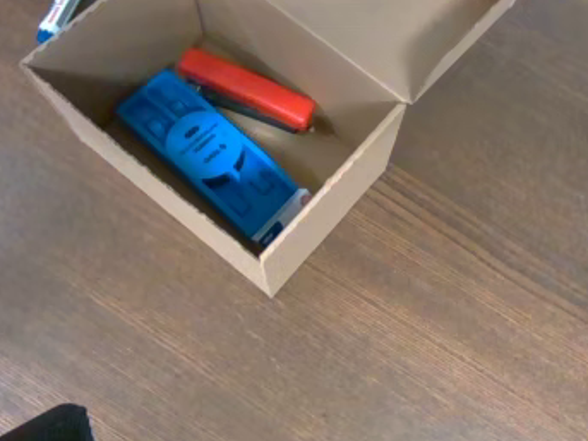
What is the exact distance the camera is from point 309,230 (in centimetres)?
35.7

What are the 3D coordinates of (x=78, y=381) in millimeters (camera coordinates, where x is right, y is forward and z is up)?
(-143, 390, -108)

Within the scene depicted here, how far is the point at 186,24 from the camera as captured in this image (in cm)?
44.2

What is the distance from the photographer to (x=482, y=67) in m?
0.46

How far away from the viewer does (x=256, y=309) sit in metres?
0.40

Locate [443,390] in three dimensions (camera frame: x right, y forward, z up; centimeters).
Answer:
(10.5, 38.0, -12.0)

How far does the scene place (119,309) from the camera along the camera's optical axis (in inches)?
15.93

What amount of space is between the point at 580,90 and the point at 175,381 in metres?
0.40

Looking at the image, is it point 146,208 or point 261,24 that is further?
point 146,208

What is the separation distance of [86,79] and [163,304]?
162 mm

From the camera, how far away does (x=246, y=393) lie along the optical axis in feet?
1.26

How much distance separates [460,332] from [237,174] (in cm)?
19.7

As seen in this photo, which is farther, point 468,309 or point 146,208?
point 146,208

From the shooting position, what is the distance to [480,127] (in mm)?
445

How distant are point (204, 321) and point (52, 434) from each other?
317 mm

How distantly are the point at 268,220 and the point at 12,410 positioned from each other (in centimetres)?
20.8

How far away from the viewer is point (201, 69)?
16.69 inches

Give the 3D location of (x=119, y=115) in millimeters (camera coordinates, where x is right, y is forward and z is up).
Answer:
(-129, 436, 78)

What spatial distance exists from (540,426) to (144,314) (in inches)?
11.38

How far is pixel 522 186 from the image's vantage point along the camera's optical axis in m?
0.43
